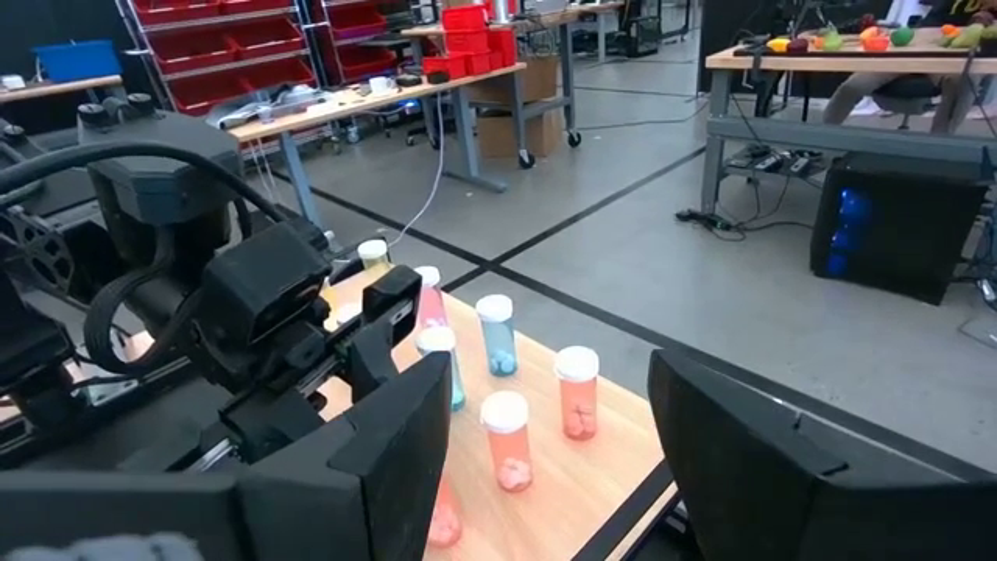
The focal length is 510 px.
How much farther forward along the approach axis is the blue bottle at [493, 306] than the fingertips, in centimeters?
24.5 cm

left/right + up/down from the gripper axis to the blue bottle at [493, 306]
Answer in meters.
0.017 m to the left, 0.090 m down

